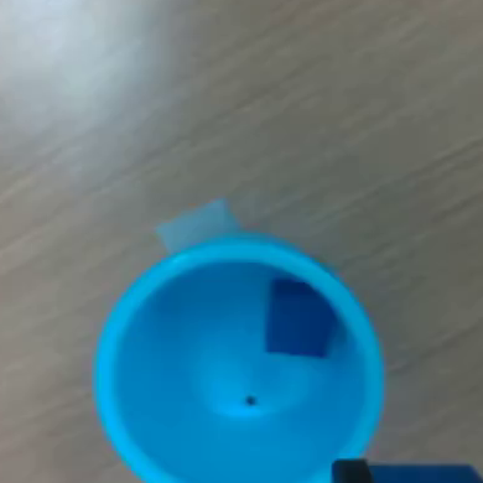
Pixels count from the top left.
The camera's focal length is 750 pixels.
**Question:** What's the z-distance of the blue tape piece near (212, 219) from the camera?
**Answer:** around 12.8 in

